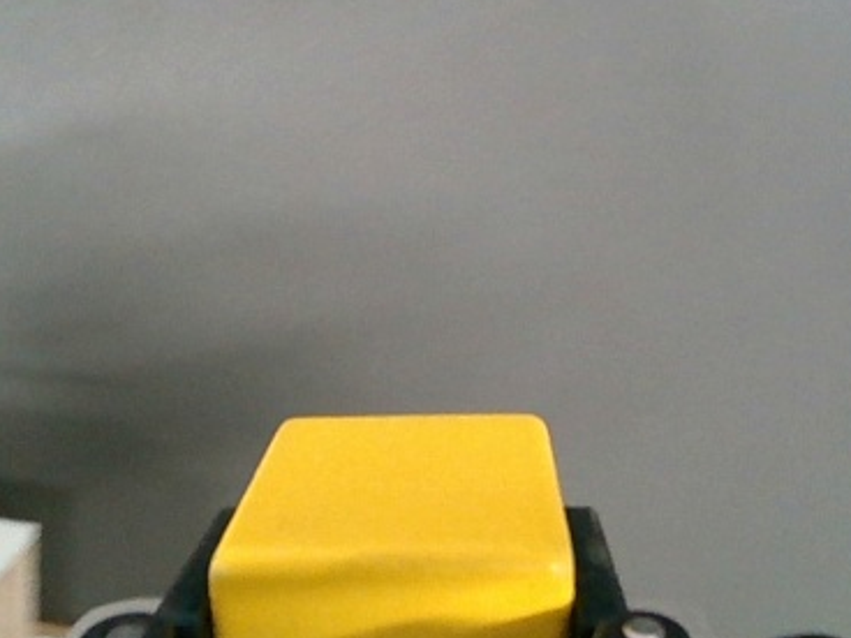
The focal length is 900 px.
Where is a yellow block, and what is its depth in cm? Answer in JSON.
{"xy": [391, 572], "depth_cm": 12.0}
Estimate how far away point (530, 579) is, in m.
0.120
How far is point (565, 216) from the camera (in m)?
0.533
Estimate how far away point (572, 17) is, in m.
0.495
